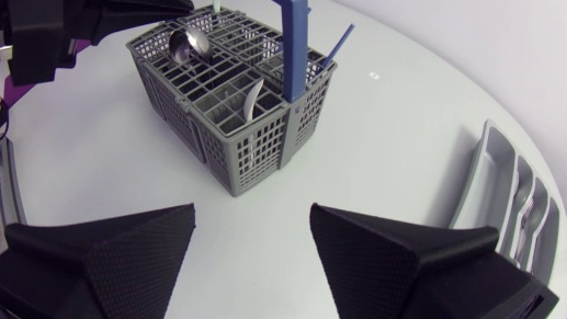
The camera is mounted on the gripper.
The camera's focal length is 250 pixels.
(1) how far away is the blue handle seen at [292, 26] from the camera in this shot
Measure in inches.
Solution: 5.9in
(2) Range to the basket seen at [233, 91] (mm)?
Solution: 207mm
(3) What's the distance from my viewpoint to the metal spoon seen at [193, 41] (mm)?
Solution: 196mm
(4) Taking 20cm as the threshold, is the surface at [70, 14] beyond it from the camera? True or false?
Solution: false
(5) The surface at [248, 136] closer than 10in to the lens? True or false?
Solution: true
